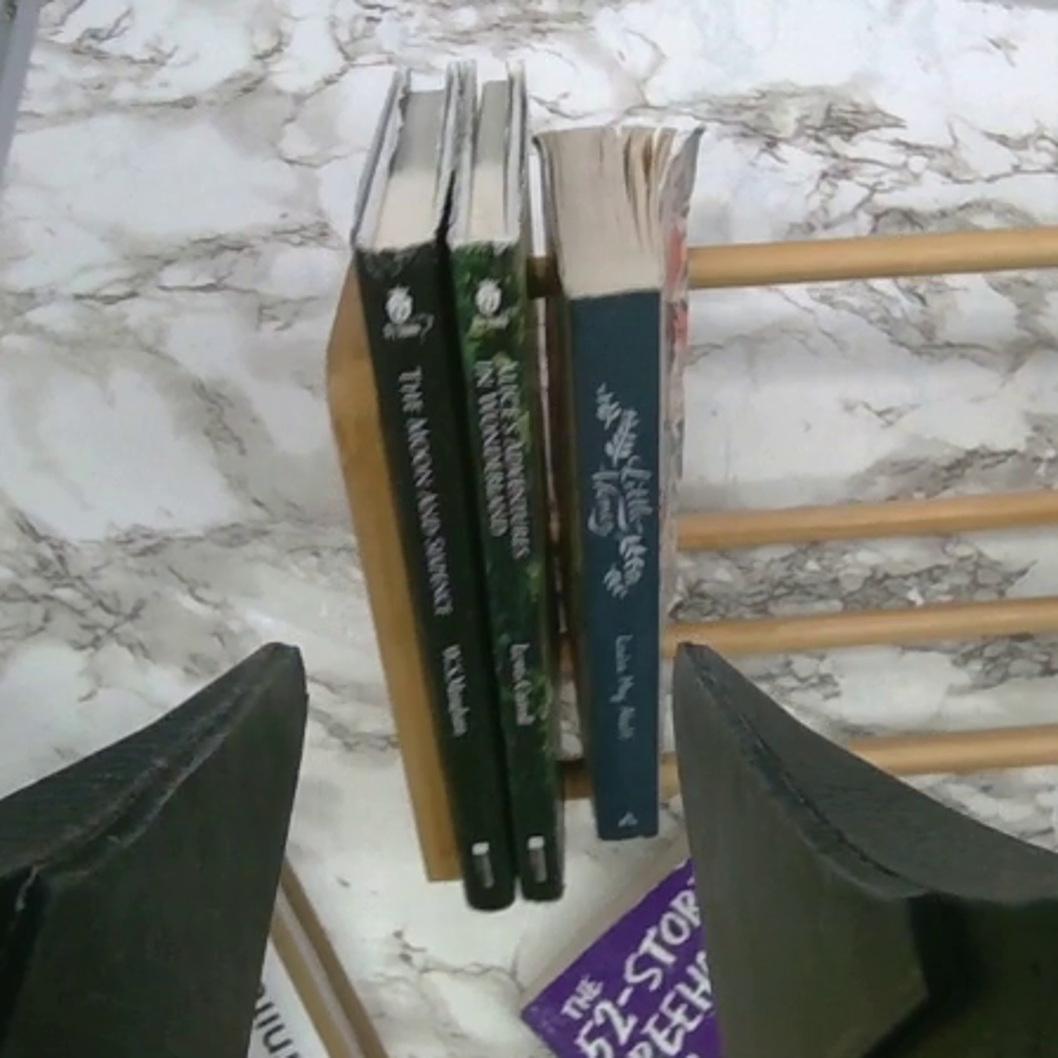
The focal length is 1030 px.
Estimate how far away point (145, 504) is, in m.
0.475
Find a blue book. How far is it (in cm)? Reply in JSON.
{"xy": [612, 168], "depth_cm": 28.8}
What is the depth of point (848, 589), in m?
0.469
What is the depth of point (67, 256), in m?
0.492
